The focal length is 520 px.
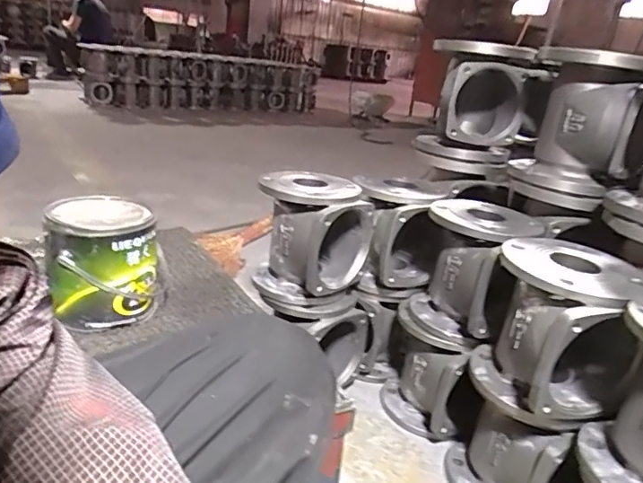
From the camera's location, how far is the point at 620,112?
81.6 centimetres

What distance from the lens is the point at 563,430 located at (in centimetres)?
68.7

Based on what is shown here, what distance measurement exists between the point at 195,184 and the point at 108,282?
1552mm

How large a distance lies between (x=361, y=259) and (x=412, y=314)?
13.0 cm

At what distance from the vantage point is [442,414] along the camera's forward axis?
2.909 feet

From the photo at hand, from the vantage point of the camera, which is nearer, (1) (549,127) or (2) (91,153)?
(1) (549,127)

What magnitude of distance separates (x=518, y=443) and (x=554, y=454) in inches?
2.37

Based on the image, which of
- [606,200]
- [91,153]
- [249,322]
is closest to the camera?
[249,322]

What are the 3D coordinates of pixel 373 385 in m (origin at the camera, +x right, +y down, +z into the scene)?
(0.103, 0.286, 1.038)

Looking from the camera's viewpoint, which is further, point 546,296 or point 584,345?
point 584,345

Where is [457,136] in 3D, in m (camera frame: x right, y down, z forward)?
(0.264, -0.202, 1.017)

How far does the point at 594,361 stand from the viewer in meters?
0.706

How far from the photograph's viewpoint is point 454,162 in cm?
102.7

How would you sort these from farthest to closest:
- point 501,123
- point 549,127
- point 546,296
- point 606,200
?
1. point 501,123
2. point 549,127
3. point 606,200
4. point 546,296

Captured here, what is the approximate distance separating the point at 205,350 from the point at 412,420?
27.53 inches

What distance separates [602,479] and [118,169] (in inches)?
84.32

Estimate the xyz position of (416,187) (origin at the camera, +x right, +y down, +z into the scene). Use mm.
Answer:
(180, -103, 995)

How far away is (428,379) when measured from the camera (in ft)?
2.944

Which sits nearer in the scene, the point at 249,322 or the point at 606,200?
the point at 249,322

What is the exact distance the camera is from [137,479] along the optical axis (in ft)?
0.791

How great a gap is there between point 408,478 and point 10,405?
0.702 meters

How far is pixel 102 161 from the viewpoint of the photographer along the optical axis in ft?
7.509

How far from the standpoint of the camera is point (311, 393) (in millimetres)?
339
